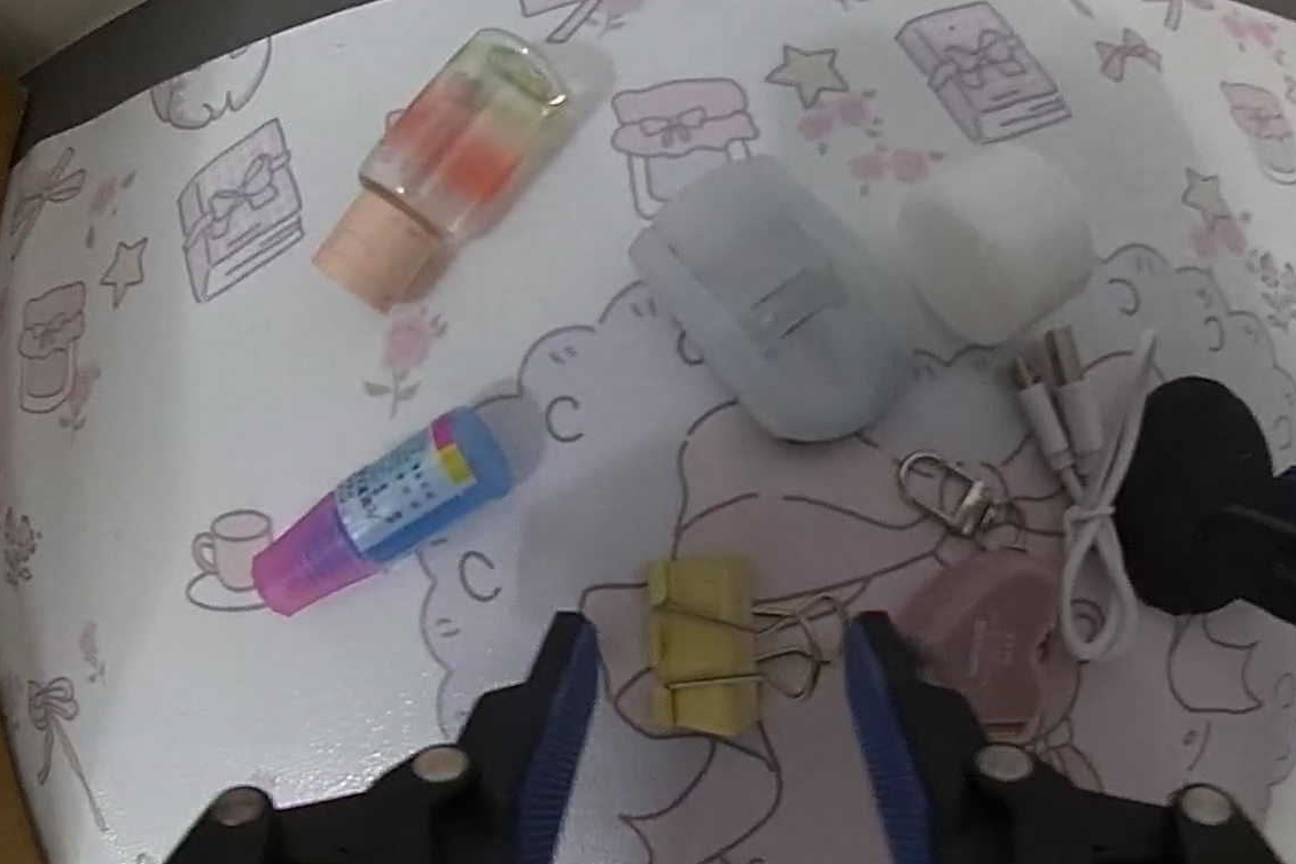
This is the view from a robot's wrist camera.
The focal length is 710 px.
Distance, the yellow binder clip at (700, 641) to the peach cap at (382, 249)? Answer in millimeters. 92 mm
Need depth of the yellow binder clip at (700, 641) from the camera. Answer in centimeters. 12.0 cm
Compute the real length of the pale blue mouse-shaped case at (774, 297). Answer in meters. 0.055 m
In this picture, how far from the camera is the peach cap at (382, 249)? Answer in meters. 0.117 m
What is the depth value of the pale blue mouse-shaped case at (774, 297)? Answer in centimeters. 11.9 cm
